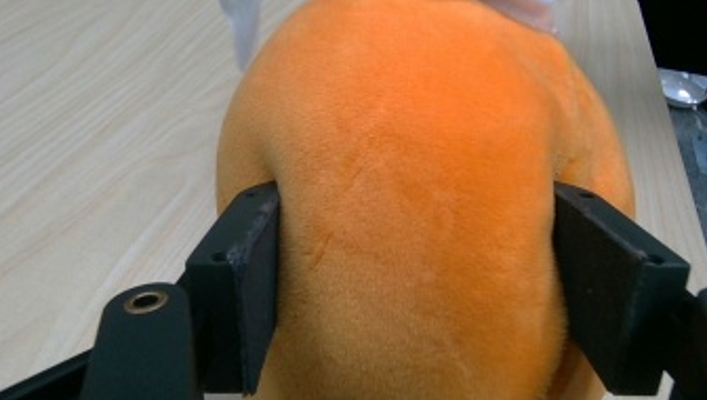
Of the spot at <156, 15> and the spot at <30, 186>, the one nearer the lens is the spot at <30, 186>.
The distance between the lens and the spot at <304, 340> is 3in.
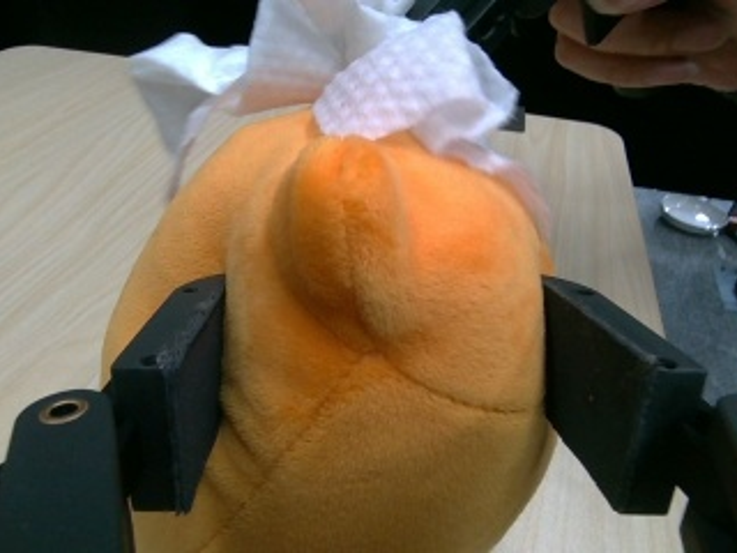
Of the spot at <233, 238> and the spot at <689, 33>, the one nearer the lens is the spot at <233, 238>.
The distance between the lens and the spot at <671, 252> is 57in.
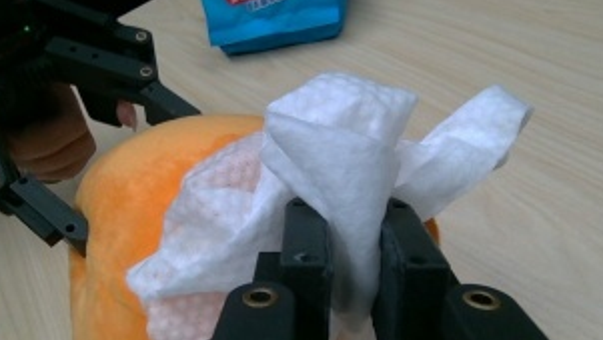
Of the spot at <191, 51> and the spot at <373, 157>, the one nearer the lens is the spot at <373, 157>.
The distance between the lens and the spot at <449, 91> is 11in.
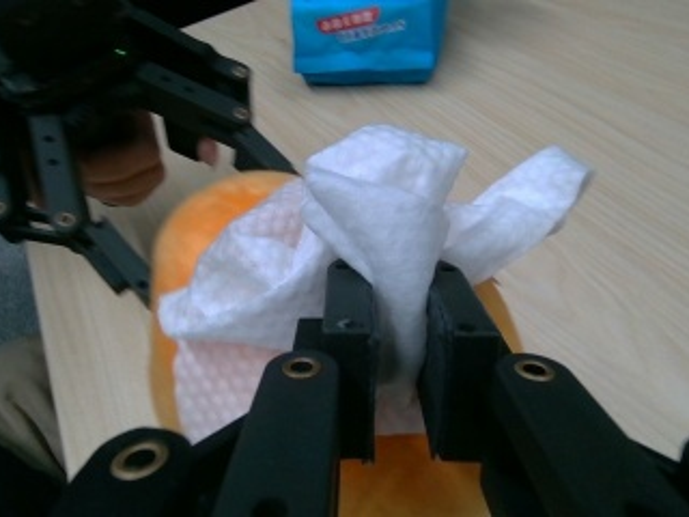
Of the spot at <341, 80> and the spot at <162, 106>, the one nearer the lens is the spot at <162, 106>.
The distance between the lens and the spot at <201, 401> is 4in.
